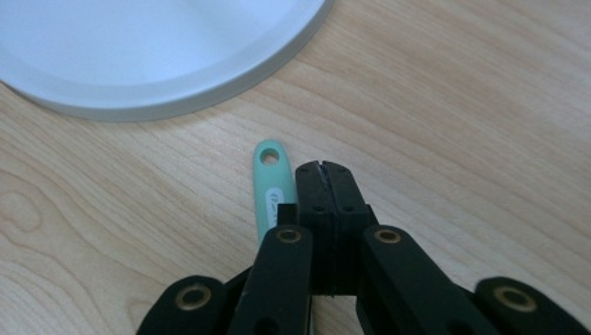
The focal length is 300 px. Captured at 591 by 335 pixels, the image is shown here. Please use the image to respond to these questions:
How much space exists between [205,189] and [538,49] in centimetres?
17.2

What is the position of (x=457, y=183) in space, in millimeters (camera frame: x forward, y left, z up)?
(128, -69, -7)

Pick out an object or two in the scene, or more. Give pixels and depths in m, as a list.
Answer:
- mint green handle [269,183]: 0.111 m

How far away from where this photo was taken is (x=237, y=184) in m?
0.13

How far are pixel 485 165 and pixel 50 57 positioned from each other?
20.3cm

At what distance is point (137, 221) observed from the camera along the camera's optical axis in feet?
0.41

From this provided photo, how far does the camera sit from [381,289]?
61 millimetres

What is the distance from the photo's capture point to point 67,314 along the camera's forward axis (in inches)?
4.56

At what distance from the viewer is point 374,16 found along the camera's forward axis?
0.16m

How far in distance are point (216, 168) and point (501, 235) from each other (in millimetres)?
121

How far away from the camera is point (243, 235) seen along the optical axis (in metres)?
0.12

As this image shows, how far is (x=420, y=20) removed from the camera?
15.5 centimetres

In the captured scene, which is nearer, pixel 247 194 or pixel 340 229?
pixel 340 229

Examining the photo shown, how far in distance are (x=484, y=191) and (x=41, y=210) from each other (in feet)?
0.62

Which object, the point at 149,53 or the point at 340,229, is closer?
the point at 340,229

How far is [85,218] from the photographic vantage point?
127 mm

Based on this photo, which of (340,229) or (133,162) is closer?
(340,229)

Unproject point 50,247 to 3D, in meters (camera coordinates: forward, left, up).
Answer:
(0.124, 0.101, -0.033)
